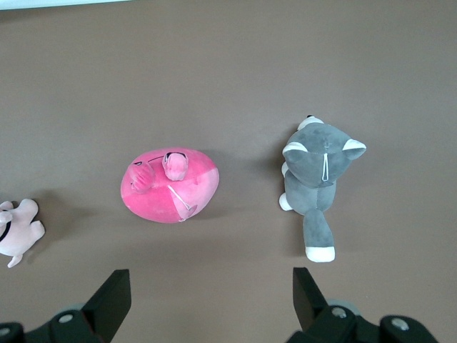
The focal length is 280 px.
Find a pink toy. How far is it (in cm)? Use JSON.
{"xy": [168, 184], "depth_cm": 46.7}
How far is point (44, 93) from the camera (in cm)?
62.6
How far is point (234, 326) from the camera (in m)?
0.626
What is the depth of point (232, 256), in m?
0.624
